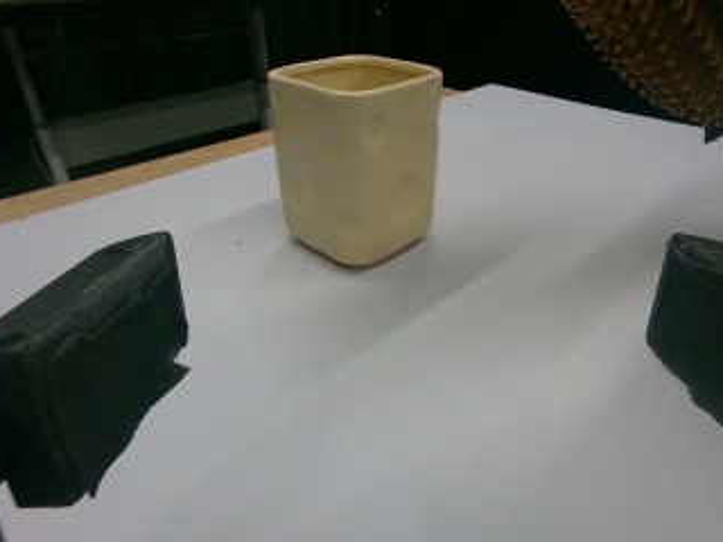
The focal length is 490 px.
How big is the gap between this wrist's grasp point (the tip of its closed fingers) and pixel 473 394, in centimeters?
14.0

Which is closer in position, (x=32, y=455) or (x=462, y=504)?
(x=32, y=455)

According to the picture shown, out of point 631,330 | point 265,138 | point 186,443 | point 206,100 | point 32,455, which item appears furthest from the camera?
point 206,100

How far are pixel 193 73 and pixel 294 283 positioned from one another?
5.900 ft

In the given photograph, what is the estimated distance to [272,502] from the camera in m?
0.183

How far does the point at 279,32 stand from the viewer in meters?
1.872

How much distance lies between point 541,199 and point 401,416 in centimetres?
25.0

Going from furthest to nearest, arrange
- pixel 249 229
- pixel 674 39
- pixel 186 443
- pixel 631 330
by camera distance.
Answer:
pixel 249 229 > pixel 631 330 > pixel 186 443 > pixel 674 39

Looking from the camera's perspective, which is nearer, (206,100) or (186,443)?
(186,443)

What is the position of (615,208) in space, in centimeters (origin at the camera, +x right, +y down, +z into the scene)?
(20.1, -4.9, 37.7)

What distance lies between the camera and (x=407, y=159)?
0.933 ft

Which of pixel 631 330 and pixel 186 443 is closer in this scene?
pixel 186 443

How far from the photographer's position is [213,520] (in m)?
0.178

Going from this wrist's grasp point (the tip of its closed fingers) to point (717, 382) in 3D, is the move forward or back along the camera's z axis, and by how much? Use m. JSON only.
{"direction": "back", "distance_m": 0.033}

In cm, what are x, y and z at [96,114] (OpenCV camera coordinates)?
(-82.8, -49.1, 156.0)

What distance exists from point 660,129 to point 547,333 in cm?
40.0

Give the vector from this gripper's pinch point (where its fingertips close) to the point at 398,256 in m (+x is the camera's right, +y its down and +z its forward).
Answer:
(0.016, -0.005, 0.218)

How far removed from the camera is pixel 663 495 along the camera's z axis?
182mm

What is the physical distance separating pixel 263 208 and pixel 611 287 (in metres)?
0.256

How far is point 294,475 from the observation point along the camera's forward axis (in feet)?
0.632

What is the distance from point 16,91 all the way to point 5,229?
132.9 cm

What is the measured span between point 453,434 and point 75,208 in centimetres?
34.5

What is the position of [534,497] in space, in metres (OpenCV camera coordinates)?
(0.066, 0.086, 0.182)

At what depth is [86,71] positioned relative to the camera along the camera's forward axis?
5.510 feet

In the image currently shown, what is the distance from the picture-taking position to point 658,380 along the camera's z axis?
0.756 ft

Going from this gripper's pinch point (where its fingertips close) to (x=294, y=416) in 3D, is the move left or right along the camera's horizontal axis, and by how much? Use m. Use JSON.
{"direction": "left", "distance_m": 0.038}

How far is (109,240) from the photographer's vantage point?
1.155ft
